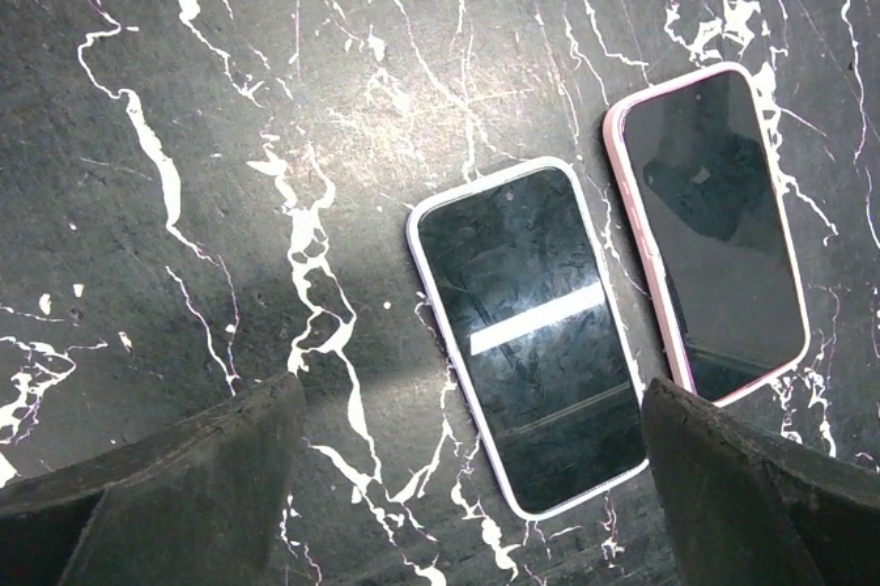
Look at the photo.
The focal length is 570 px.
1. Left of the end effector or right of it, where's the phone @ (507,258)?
right
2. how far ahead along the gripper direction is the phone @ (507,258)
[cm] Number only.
8.8
